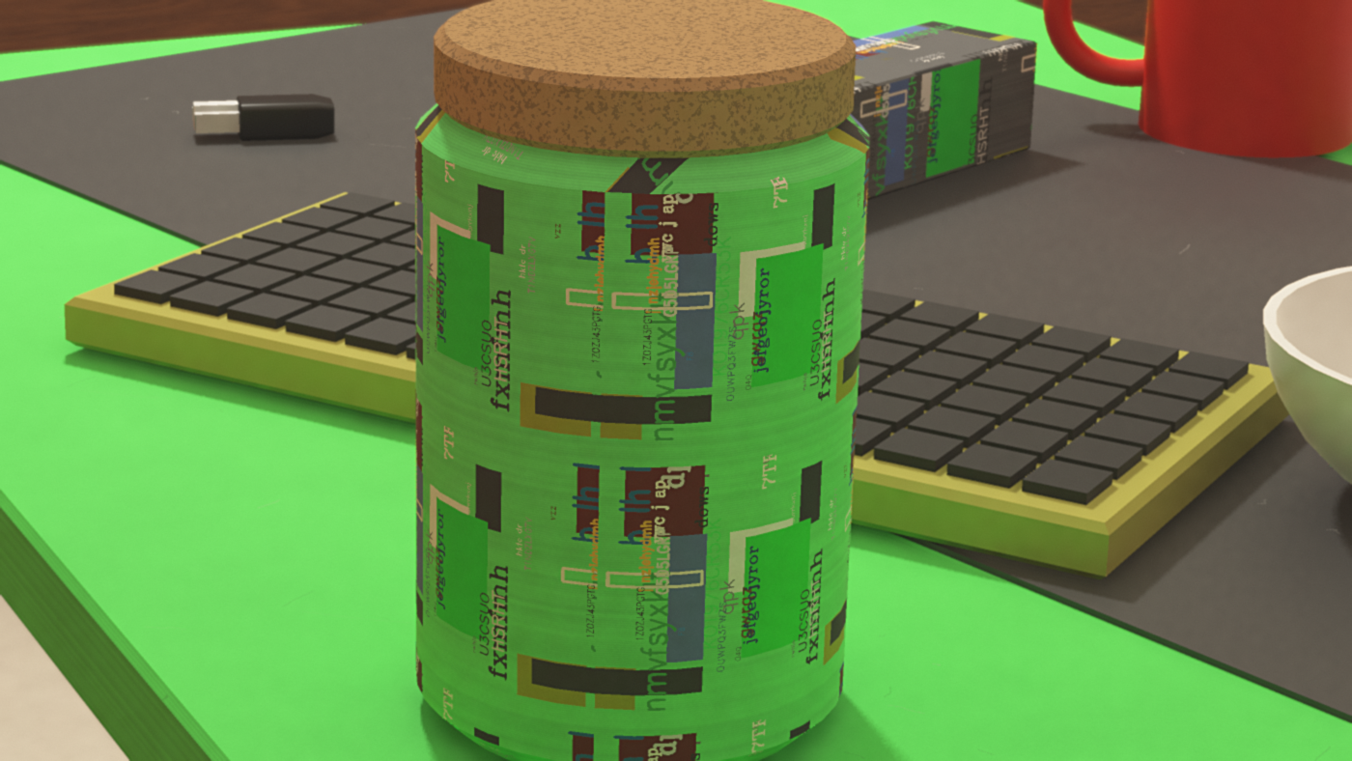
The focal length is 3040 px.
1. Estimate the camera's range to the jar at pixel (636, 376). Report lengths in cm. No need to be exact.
56 cm
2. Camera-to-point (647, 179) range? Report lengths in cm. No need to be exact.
55 cm
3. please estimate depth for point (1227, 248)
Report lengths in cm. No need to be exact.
94 cm
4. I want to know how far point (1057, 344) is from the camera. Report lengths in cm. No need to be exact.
79 cm
